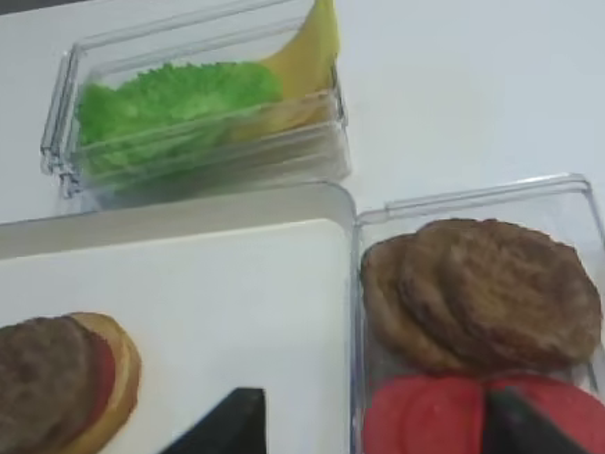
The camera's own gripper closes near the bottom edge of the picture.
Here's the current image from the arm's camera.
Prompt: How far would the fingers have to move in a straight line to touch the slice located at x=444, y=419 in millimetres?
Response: Looks like 194 mm.

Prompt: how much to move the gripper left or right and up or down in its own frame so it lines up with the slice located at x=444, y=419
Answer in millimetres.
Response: Go 33 mm to the right and 98 mm down.

